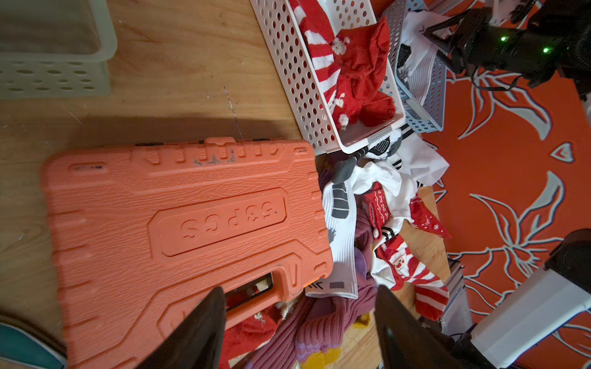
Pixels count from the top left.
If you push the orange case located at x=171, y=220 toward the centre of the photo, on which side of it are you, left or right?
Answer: Left
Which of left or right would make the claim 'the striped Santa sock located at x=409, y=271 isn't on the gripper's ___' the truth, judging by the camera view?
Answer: Left
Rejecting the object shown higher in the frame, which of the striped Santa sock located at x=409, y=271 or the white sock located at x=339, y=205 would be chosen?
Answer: The striped Santa sock
